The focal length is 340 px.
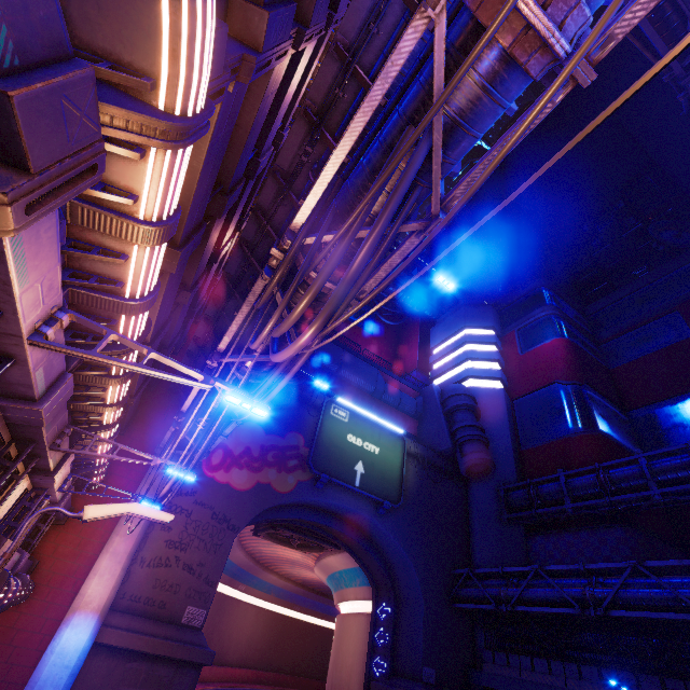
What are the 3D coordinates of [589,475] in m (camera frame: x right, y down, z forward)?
(16.50, 8.85, 23.31)

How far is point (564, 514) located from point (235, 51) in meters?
29.8

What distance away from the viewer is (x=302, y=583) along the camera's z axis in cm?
5166

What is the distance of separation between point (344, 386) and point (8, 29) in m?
28.8

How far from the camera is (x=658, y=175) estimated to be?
173 feet

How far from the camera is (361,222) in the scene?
5410mm

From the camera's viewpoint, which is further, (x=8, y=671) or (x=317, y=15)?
(x=8, y=671)

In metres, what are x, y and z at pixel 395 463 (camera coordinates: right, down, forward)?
(3.73, 8.79, 25.69)

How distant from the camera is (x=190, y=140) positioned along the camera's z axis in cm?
400

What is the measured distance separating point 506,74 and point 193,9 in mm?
3835

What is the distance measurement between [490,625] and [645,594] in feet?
33.2

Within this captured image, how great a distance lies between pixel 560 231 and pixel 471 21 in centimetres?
7434

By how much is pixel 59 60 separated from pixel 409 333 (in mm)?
48606

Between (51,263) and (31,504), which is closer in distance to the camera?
(51,263)

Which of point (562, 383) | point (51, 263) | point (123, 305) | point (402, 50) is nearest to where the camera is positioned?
point (51, 263)

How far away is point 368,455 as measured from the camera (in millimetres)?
24688

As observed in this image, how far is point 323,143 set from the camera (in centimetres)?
959

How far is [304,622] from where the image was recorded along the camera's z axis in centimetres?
5412

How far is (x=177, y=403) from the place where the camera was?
2144 centimetres

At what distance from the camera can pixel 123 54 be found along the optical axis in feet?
10.5

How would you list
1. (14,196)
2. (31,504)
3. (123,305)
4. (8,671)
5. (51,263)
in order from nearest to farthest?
(14,196)
(51,263)
(123,305)
(31,504)
(8,671)

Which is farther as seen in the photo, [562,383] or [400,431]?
[562,383]

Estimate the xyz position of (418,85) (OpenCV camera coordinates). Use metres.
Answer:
(1.09, -3.83, 5.09)
